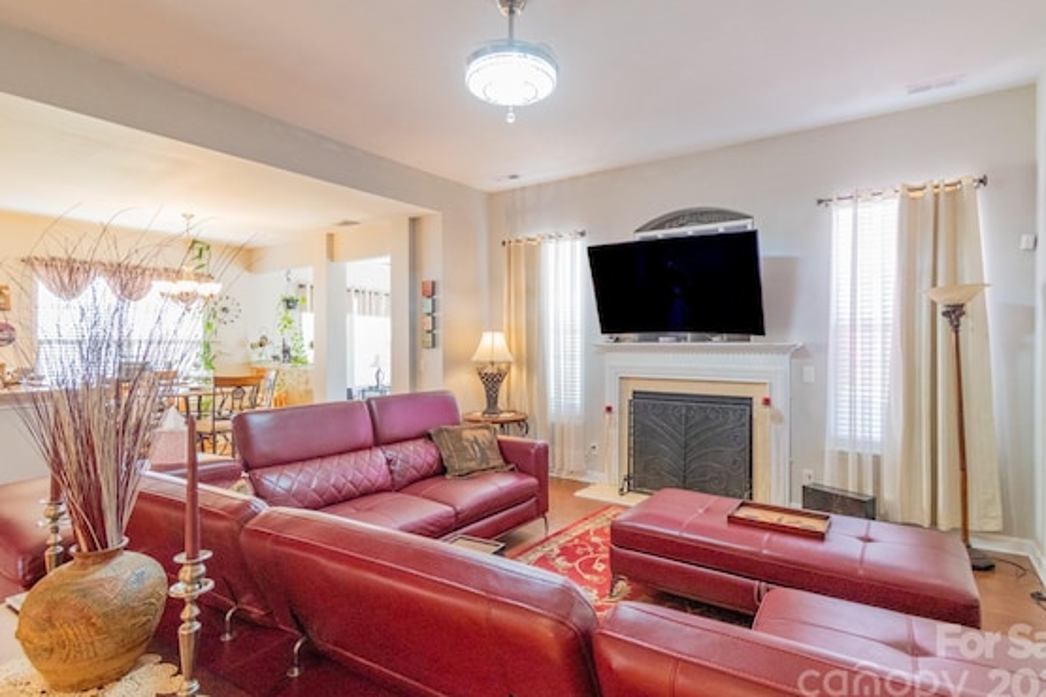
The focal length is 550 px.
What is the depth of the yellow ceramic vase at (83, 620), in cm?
96.4
